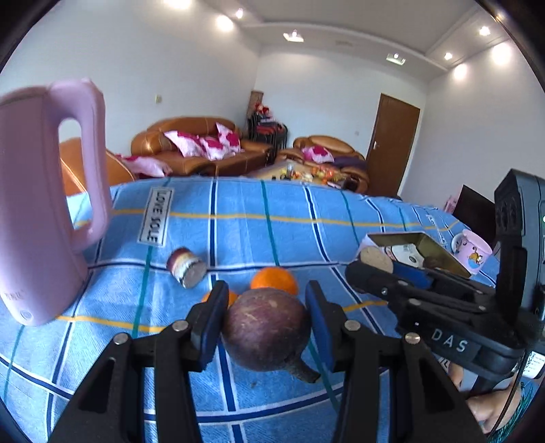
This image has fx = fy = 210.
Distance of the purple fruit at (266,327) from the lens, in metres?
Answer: About 0.084 m.
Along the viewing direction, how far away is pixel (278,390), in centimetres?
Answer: About 12.6 cm.
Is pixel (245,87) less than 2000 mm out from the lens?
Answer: No.
